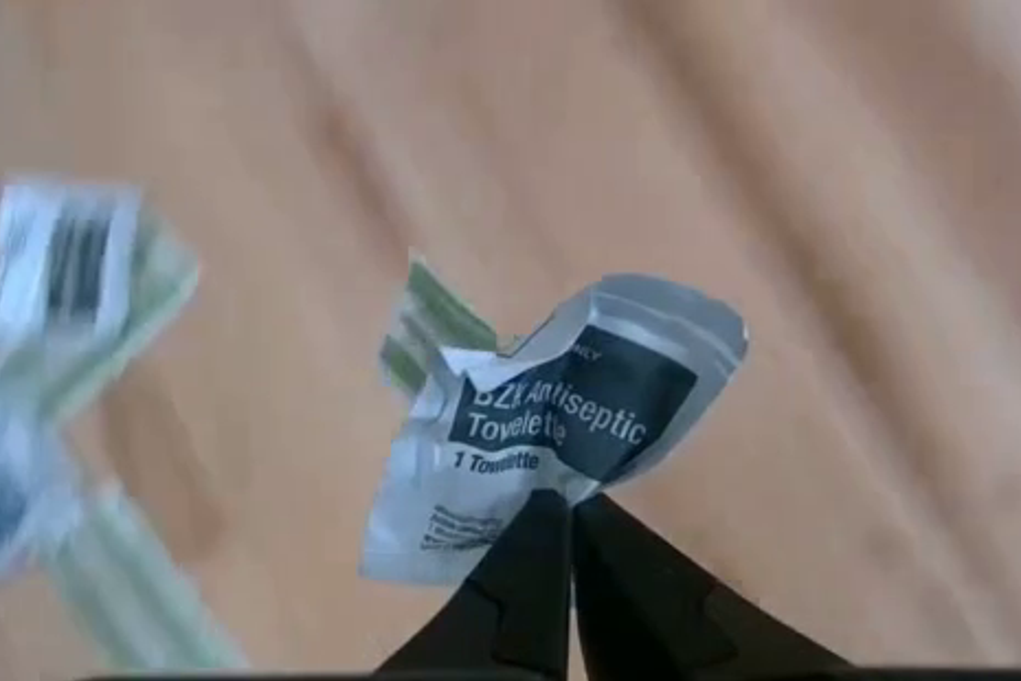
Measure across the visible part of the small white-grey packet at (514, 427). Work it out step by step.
Physical size ≈ 5.9 cm
Endpoints: (372, 511), (724, 304)
Apparent size = √((724 - 372)² + (511 - 304)²) = 408 px
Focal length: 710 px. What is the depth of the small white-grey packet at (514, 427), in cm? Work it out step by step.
Distance from the camera = focal length · physical size / apparent size = 710 · 5.9 / 408 = 10.3 cm
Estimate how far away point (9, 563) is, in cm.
22.7
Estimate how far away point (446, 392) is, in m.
0.102
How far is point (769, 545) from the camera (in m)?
0.196
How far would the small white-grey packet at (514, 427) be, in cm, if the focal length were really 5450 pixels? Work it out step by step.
Distance from the camera = focal length · physical size / apparent size = 5450 · 5.9 / 408 = 78.8 cm
